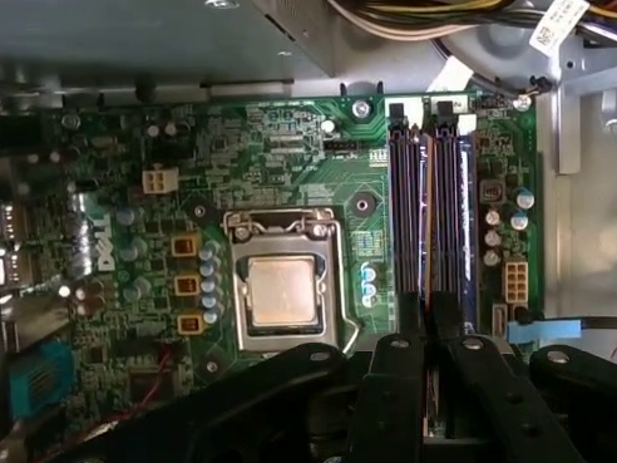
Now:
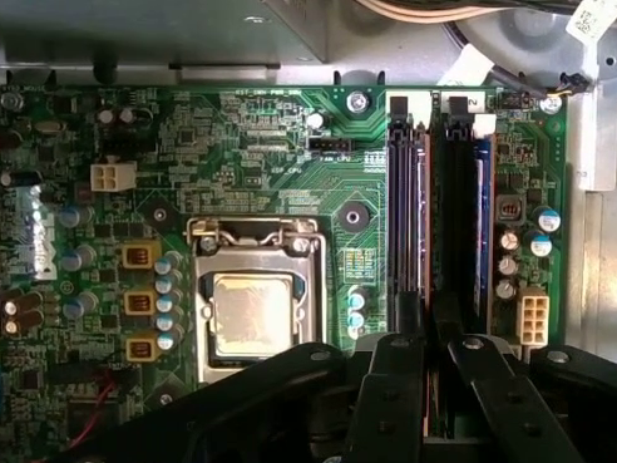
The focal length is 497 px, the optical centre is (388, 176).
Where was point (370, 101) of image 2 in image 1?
[372, 107]
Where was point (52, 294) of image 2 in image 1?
[111, 282]
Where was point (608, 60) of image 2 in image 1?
[569, 64]
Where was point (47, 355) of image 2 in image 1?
[109, 334]
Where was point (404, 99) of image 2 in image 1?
[400, 105]
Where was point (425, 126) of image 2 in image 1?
[419, 126]
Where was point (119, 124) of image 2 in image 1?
[162, 136]
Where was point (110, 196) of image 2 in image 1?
[157, 197]
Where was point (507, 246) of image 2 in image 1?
[491, 222]
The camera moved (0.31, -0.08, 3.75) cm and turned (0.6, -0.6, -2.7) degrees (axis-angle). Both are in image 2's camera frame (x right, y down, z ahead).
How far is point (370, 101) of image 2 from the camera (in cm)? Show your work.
In image 1: (372, 107)
Lens distortion: small
With the camera's turn undone = (372, 107) rotated by (-0.6, 0.6, 2.7) degrees = (380, 112)
Parallax in y = 112 - 101 = 11 px
Pixels from centre = 112 - 176 = -64 px
Depth = (focal length × move down - pixels from centre × move ahead) / parallax = (497 × (-0.08) - (-64) × 3.75) / 11 = (-39.76 - (-240)) / 11 = 200.24 / 11 = 18.2 cm
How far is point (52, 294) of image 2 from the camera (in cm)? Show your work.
In image 1: (111, 282)
Lens distortion: small
With the camera's turn undone = (111, 282) rotated by (-0.6, 0.6, 2.7) degrees = (112, 274)
Parallax in x = 112 - 52 = 60 px
Pixels from centre = 112 - 388 = -276 px
Depth = (focal length × move right - pixels from centre × move ahead) / parallax = (497 × 0.31 - (-276) × 3.75) / 60 = (154.07 - (-1035)) / 60 = 1189.07 / 60 = 19.8 cm
